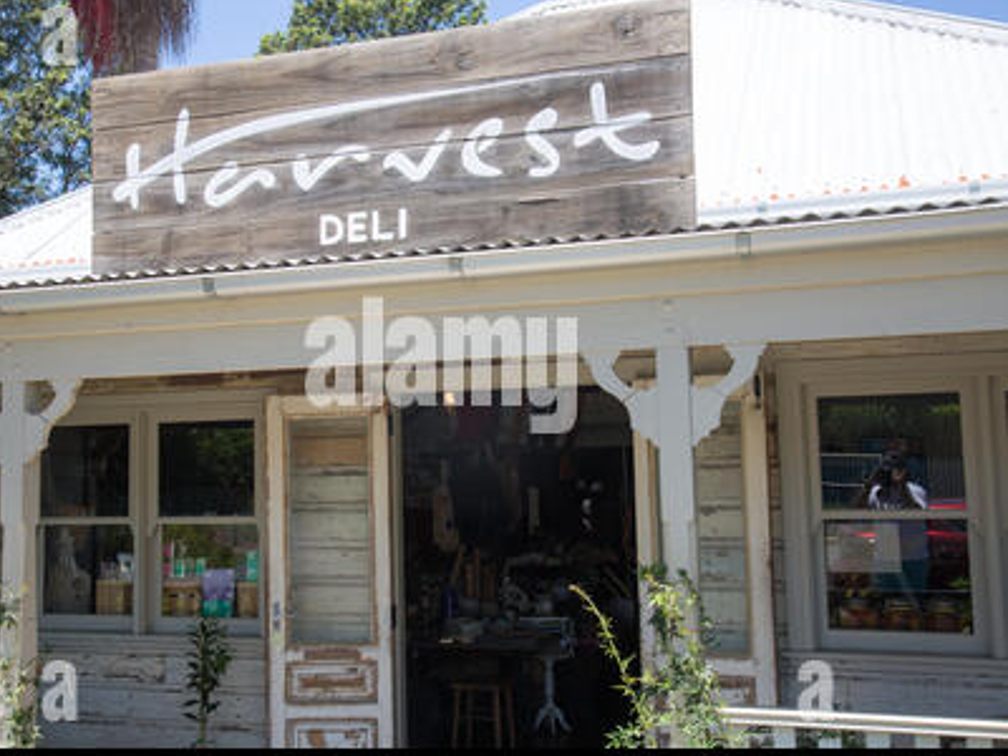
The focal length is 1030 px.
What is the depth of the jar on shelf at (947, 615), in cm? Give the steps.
Edges: (925, 614), (966, 614)
Real size ≈ 22.2 cm
Apparent size = 966 - 925 = 41 px
Depth = focal length * real size / apparent size = 1030 * 22.2 / 41 = 557.7 cm
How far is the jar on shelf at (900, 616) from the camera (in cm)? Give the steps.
Edges: (883, 614), (923, 614)
Real size ≈ 22.2 cm
Apparent size = 923 - 883 = 40 px
Depth = focal length * real size / apparent size = 1030 * 22.2 / 40 = 571.6 cm
